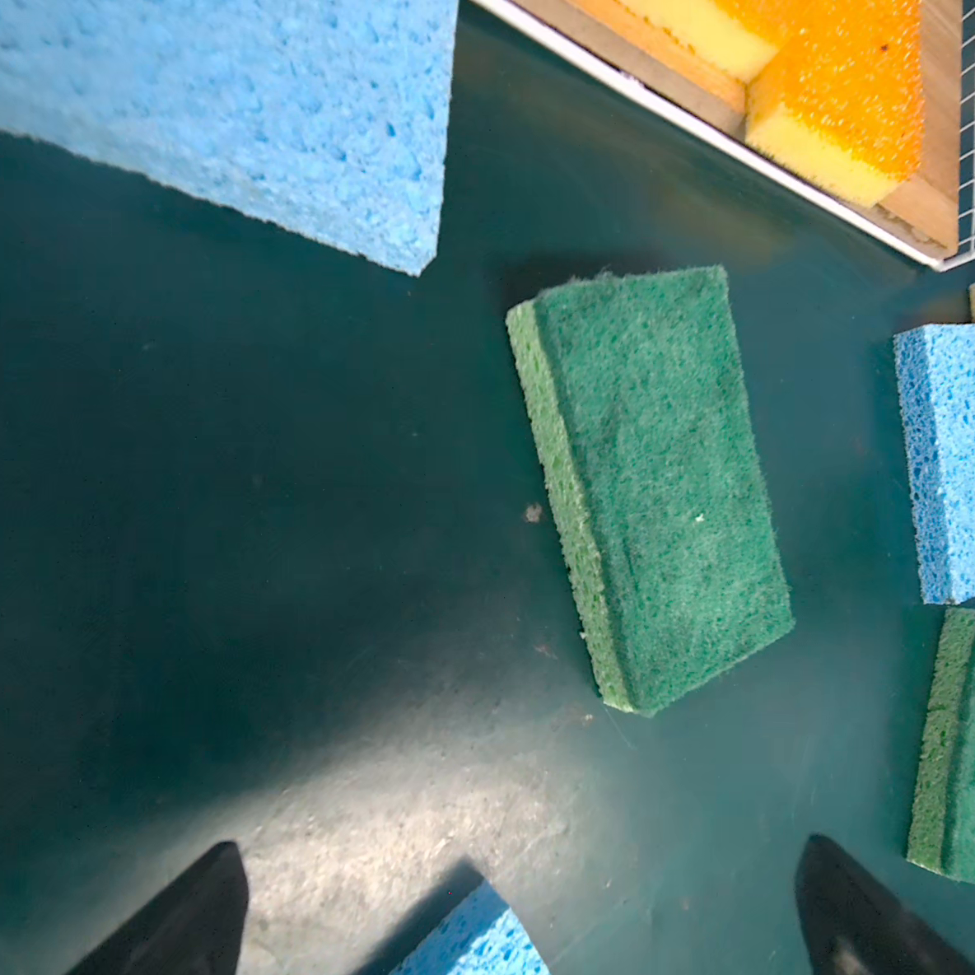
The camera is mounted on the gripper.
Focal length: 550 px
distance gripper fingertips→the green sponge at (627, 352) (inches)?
4.5
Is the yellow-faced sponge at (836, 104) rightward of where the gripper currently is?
Yes.
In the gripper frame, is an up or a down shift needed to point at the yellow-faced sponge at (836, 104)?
up
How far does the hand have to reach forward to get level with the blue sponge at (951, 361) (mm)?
190
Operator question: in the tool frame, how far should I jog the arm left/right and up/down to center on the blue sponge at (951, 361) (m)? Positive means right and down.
0.192, -0.037
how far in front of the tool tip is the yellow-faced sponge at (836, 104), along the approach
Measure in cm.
15.5
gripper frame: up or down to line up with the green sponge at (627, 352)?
up
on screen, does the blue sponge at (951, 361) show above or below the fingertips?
Above.
